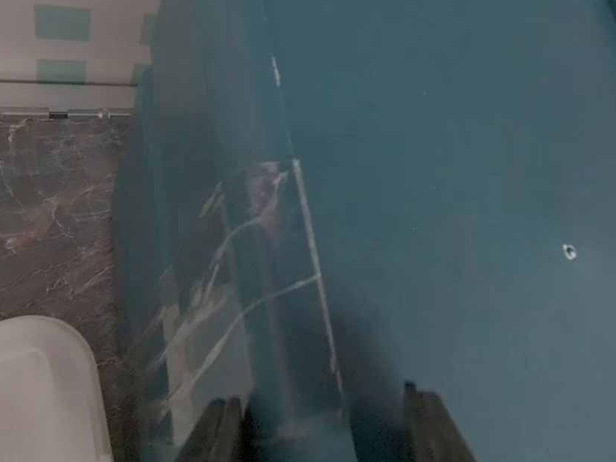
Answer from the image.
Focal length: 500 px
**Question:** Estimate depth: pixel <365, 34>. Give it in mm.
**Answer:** approximately 136 millimetres

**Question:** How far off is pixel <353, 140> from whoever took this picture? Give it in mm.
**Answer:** approximately 124 millimetres

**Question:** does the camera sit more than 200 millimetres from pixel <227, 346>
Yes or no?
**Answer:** no

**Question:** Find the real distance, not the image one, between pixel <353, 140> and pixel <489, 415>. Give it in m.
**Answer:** approximately 0.065 metres

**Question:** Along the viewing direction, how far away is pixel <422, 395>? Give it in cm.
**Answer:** approximately 9.7 centimetres

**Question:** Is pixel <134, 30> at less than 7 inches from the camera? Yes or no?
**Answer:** no

